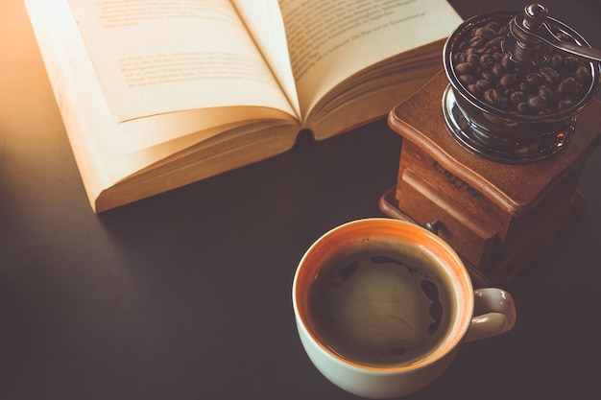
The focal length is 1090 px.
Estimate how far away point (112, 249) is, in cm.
62.1
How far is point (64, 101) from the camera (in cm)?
66.5
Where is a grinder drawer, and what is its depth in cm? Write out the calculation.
Location: (445, 219)
Edges: (399, 181), (491, 253)
Size in pixels = sqrt((491 - 399)^2 + (253 - 181)^2) = 117 px
Physical size: about 6.3 cm
Distance from the camera = focal length * physical size / size in pixels = 1090 * 6.3 / 117 = 58.7 cm
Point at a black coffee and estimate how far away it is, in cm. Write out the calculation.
Location: (380, 304)
Edges: (309, 300), (451, 308)
Size in pixels = sqrt((451 - 309)^2 + (308 - 300)^2) = 142 px
Physical size: about 7.1 cm
Distance from the camera = focal length * physical size / size in pixels = 1090 * 7.1 / 142 = 54.5 cm
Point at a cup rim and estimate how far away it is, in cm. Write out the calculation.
Location: (403, 233)
Edges: (298, 268), (472, 300)
Size in pixels = sqrt((472 - 298)^2 + (300 - 268)^2) = 177 px
Physical size: about 8.8 cm
Distance from the camera = focal length * physical size / size in pixels = 1090 * 8.8 / 177 = 54.2 cm
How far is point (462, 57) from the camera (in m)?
0.532
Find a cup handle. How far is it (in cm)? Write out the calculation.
Location: (491, 314)
Edges: (472, 341), (504, 291)
Size in pixels = sqrt((504 - 472)^2 + (341 - 291)^2) = 59 px
Physical size: about 2.8 cm
Distance from the camera = focal length * physical size / size in pixels = 1090 * 2.8 / 59 = 51.7 cm
